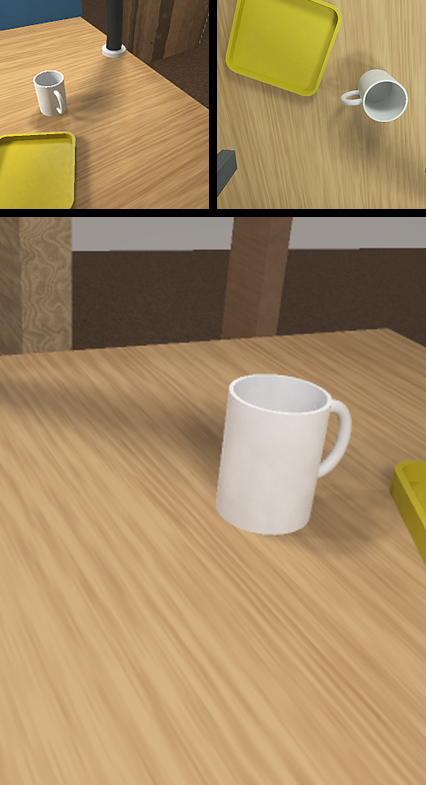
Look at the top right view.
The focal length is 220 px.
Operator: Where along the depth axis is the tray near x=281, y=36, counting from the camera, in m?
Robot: 0.413
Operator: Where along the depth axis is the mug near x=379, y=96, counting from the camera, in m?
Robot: 0.438
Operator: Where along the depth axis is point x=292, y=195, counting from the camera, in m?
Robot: 0.538
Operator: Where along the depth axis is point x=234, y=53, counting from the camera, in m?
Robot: 0.430
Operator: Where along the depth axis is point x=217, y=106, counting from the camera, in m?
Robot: 0.474
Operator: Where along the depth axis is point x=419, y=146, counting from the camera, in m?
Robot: 0.473
